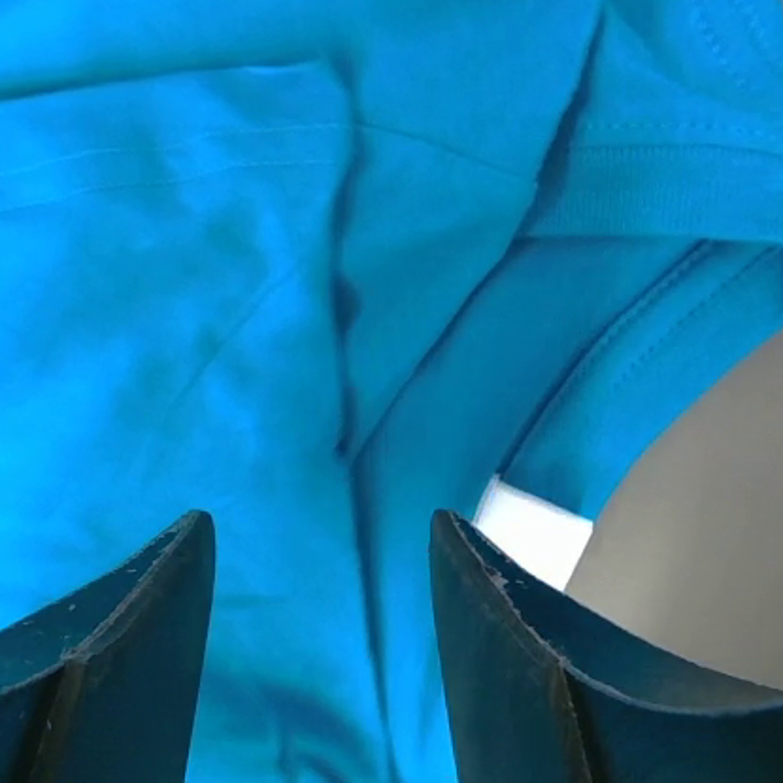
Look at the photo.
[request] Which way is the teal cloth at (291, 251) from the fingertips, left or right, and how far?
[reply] 0.6 centimetres left
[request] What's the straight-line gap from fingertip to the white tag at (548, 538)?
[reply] Approximately 5.1 centimetres
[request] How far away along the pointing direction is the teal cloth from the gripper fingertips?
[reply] Approximately 4.1 centimetres
